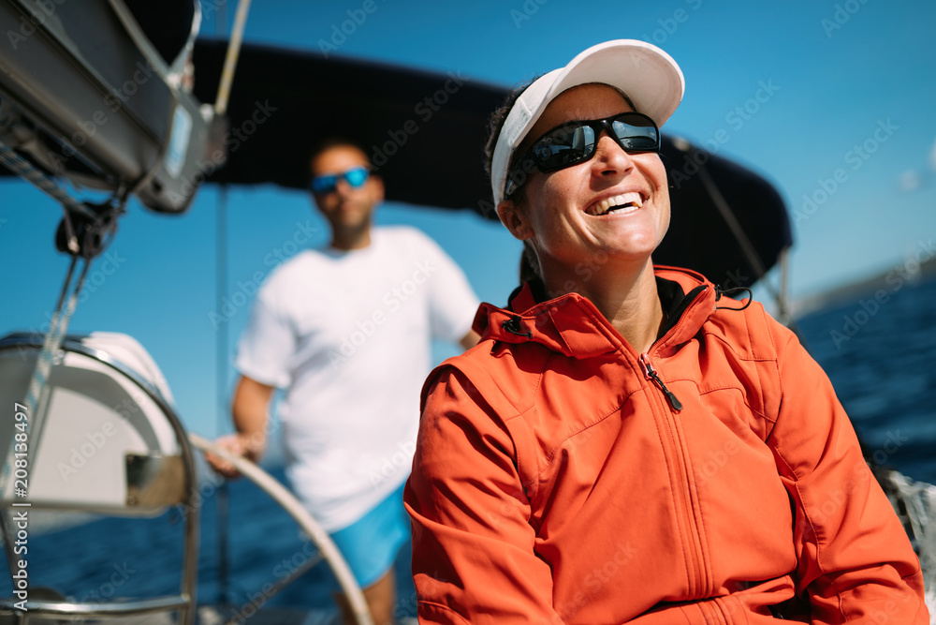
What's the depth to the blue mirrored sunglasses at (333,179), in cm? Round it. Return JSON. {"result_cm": 147}
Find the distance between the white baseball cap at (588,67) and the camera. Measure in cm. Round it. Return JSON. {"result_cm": 76}
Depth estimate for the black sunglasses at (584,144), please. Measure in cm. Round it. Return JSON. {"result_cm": 75}
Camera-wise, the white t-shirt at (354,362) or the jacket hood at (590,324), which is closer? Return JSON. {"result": "jacket hood"}
